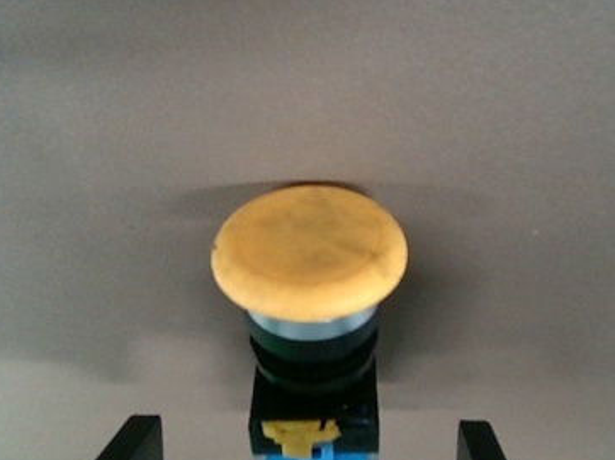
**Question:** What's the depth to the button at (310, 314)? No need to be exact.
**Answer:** approximately 12 cm

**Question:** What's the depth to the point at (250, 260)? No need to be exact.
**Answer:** approximately 12 cm

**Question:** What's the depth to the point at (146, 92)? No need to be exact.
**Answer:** approximately 13 cm

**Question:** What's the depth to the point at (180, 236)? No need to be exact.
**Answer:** approximately 16 cm

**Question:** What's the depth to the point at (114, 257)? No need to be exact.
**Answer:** approximately 16 cm

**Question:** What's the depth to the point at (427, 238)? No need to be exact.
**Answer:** approximately 15 cm

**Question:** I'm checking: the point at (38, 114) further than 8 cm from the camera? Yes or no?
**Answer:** yes

